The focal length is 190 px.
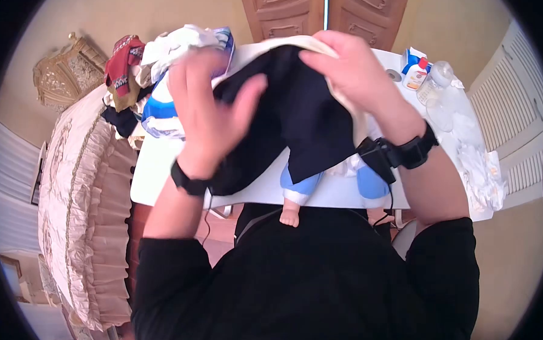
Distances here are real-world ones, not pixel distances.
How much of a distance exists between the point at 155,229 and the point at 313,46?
0.342 metres

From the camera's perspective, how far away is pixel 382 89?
0.467 feet

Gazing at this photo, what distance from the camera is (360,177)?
12.84 inches

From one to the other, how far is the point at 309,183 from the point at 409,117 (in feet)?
0.703

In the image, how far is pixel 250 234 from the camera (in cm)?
52.6

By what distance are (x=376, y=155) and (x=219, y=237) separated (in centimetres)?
109.2

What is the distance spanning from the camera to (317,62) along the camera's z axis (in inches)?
6.86

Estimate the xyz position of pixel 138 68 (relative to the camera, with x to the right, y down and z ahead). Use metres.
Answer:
(-0.622, -0.479, 0.608)

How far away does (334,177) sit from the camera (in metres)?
0.375

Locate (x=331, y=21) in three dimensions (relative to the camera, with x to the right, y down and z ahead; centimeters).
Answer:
(31.0, -77.9, 71.1)

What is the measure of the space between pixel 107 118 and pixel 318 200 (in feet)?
3.973

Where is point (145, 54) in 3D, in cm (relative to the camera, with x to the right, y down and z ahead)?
(-34.3, -31.8, 34.9)

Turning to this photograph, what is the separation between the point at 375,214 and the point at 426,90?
15.42 inches

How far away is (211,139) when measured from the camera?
0.195 meters

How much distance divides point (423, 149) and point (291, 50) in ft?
0.625

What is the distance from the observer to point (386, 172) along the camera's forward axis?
20.8 cm

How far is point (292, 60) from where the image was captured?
0.649ft

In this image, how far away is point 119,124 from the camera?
81.4cm
